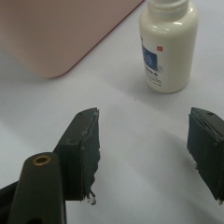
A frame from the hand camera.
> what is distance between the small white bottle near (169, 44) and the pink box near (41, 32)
8.2 centimeters
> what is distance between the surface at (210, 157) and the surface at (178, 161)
4.2 centimeters
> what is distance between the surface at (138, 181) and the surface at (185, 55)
7.6 centimeters
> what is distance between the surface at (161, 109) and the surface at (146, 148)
2.8 centimeters
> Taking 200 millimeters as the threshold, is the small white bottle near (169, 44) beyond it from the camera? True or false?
False
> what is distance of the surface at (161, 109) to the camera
13.4 centimeters
